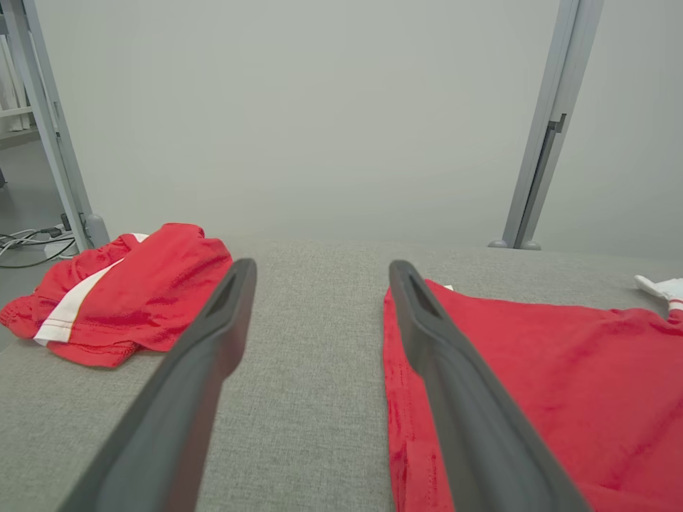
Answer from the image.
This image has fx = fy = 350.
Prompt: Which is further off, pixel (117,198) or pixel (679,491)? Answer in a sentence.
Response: From the camera's viewpoint, the farther of pixel (117,198) and pixel (679,491) is pixel (117,198).

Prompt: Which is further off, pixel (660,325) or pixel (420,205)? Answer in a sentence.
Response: From the camera's viewpoint, the farther of pixel (660,325) and pixel (420,205) is pixel (420,205).

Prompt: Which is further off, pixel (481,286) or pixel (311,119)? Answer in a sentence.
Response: From the camera's viewpoint, the farther of pixel (481,286) and pixel (311,119) is pixel (311,119).

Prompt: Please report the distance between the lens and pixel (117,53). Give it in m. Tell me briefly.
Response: The picture puts pixel (117,53) at a depth of 0.641 metres.

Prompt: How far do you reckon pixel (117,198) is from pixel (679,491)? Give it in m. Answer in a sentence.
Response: The real-world distance between pixel (117,198) and pixel (679,491) is approximately 0.986 metres.

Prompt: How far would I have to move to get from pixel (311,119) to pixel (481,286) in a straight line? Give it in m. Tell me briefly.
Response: The Euclidean distance from pixel (311,119) to pixel (481,286) measures 0.470 metres.

